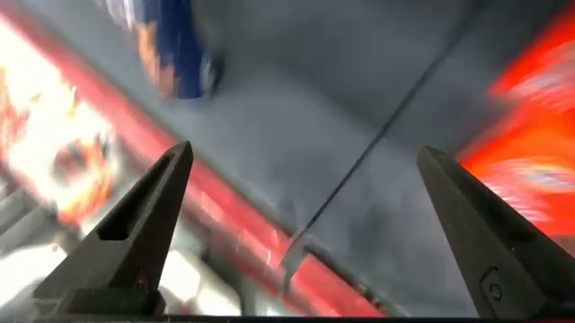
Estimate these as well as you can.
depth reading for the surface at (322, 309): 264 millimetres
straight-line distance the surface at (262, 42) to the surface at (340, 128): 149 millimetres
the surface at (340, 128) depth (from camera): 308 millimetres
